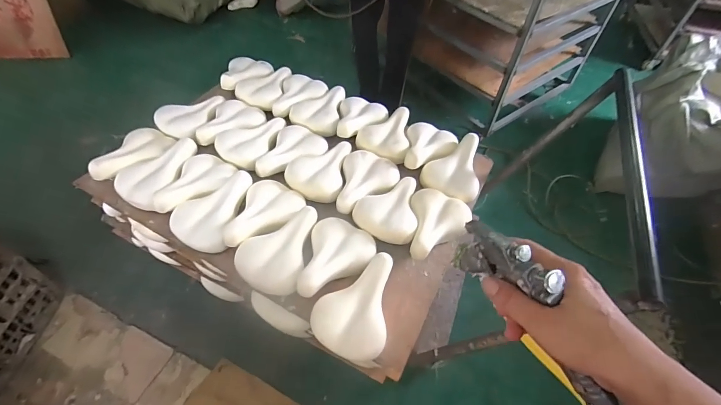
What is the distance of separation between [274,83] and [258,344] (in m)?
0.93

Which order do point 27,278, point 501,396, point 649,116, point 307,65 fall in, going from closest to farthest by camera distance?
point 501,396 < point 27,278 < point 649,116 < point 307,65

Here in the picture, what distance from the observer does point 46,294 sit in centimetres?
124.2

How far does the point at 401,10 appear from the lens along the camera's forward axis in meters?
1.54

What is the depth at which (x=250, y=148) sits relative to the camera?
113.0cm

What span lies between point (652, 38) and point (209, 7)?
280.9 centimetres

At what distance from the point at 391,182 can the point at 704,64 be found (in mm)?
1441

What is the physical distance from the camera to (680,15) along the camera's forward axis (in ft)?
6.43

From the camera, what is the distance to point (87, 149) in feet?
6.37

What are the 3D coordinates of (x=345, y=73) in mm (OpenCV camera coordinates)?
(-93, -814, 2265)

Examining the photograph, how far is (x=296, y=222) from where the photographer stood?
0.92 m

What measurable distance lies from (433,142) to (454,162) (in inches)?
4.15

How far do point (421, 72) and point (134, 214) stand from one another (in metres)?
1.50

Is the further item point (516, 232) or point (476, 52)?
point (476, 52)

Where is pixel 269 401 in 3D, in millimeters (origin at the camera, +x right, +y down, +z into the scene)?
(-286, 624, 1124)

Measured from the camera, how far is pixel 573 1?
155.5 cm

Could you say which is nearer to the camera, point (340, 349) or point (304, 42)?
point (340, 349)

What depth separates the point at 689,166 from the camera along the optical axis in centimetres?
138.7

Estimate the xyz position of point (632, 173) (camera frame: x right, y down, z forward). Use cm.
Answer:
(49.2, -5.2, 64.8)

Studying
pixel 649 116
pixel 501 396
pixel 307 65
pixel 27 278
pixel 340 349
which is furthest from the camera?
pixel 307 65

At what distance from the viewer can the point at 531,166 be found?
164.3 cm

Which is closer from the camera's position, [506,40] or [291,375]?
[291,375]

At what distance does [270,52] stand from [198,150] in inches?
65.12
